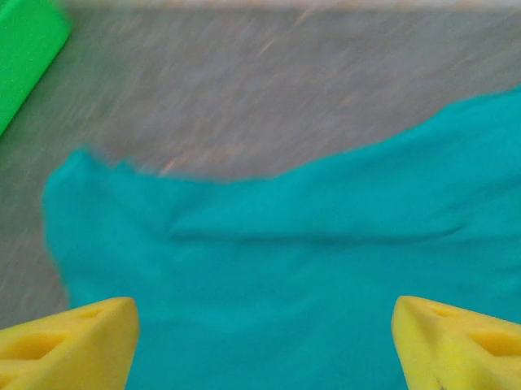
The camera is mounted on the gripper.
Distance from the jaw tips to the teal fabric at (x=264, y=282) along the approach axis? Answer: Close to 15.1cm.
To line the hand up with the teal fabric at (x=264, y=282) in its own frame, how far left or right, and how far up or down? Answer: It's 0.1cm right and 12.4cm down.
